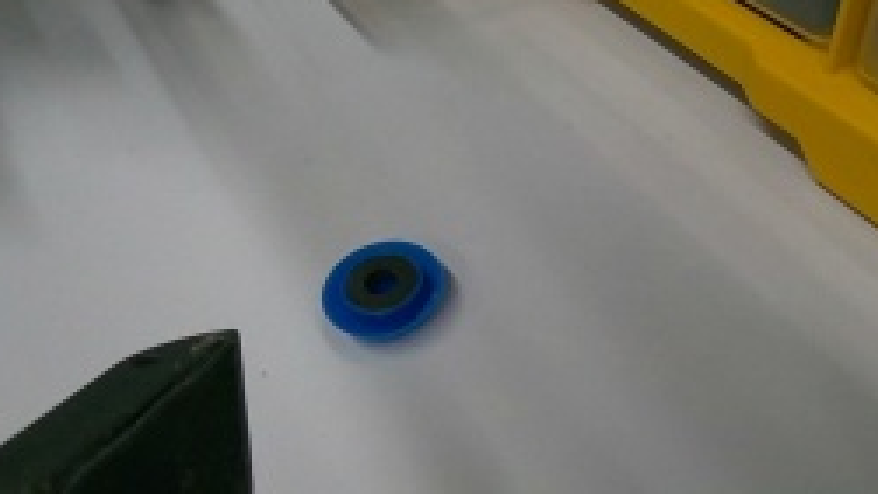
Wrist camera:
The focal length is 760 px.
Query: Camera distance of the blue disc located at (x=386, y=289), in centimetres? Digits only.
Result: 19
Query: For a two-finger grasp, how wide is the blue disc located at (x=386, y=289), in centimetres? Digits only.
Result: 3
